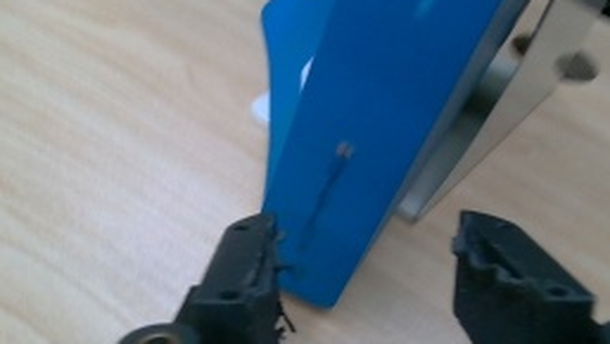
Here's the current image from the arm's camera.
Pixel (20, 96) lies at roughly 0.196 m from the camera.
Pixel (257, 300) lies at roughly 0.071 m from the camera.
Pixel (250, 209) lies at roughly 0.171 m from the camera.
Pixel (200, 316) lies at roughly 0.069 m from the camera.
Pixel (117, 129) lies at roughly 0.190 m from the camera.
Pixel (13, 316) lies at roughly 0.133 m from the camera.
